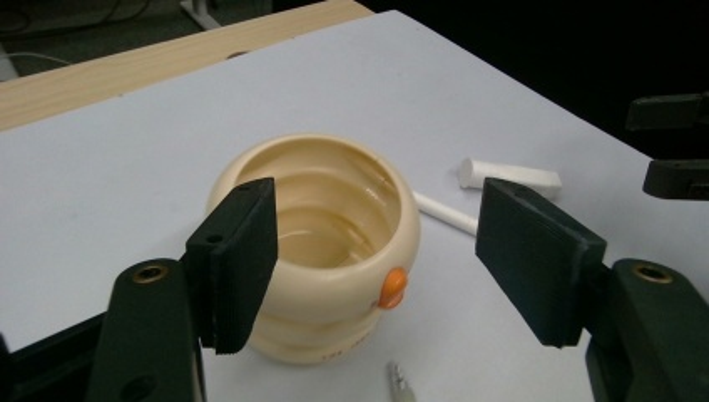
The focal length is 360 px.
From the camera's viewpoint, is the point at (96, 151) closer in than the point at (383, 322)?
no

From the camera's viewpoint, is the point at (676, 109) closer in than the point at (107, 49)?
yes

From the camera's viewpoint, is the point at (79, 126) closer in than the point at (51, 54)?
yes

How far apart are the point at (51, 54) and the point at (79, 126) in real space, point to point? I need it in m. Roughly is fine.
1.35 m

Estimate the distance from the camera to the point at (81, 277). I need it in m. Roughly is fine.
0.22 m

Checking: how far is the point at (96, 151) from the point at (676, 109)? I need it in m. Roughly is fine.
0.43 m

